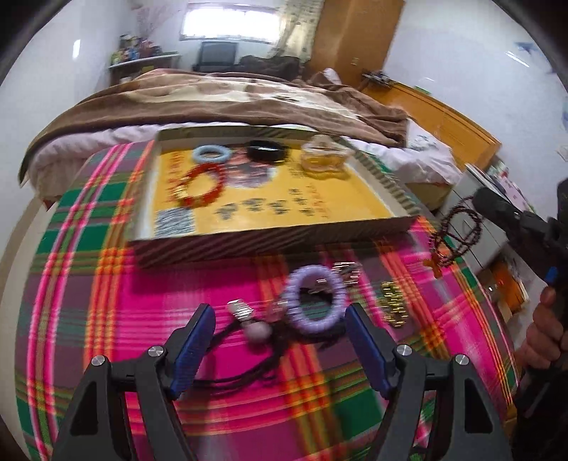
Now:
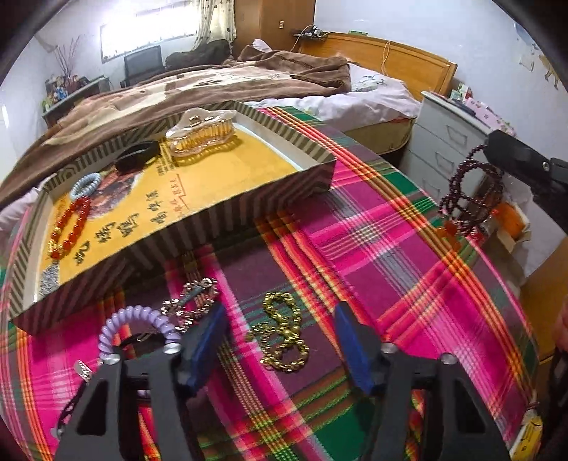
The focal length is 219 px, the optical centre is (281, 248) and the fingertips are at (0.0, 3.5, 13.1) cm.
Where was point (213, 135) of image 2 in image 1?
[335, 164]
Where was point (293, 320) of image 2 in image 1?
[398, 299]
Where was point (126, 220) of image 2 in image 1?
[275, 202]
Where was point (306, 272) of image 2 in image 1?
[400, 276]
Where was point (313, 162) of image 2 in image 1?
[404, 211]
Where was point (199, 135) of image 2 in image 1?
[327, 159]
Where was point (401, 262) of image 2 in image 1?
[445, 286]
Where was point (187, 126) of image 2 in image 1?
[318, 147]
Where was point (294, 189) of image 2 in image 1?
[397, 226]
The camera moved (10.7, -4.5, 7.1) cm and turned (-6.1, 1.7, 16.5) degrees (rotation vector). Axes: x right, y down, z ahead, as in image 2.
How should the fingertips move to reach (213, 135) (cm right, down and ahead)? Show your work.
Match in image 1: (335, 164)
Lens distortion: too large to triangulate
Estimated depth ≈ 22.3 cm
Right of the camera ≈ -8.0 cm
Down from the camera ≈ -13.2 cm
Offset = (right, down, depth) - fingertips = (-8.0, -13.2, 22.3) - (0.0, 3.5, 13.1) = (-8.0, -16.7, 9.2) cm
If I closed now, would that point be between the fingertips? no
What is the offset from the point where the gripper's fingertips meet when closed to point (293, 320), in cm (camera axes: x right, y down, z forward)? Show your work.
Match in image 1: (398, 299)
Lens distortion: too large to triangulate
Estimated depth ≈ 12.2 cm
Right of the camera ≈ 0.7 cm
Down from the camera ≈ 4.2 cm
Offset = (right, down, depth) - fingertips = (0.7, 4.2, 12.2) - (0.0, 3.5, 13.1) = (0.7, 0.7, -0.9) cm
If I closed now, would that point be between the fingertips? yes
